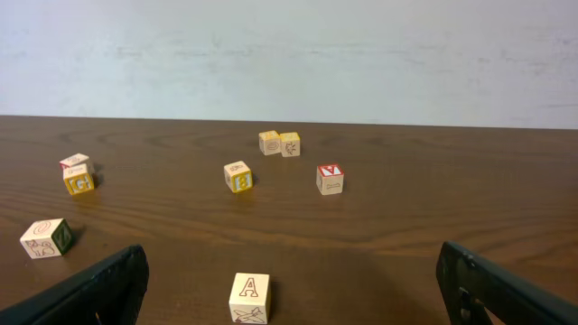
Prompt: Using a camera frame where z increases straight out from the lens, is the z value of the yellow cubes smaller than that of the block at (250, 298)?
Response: no

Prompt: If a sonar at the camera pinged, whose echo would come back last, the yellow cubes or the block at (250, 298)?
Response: the yellow cubes

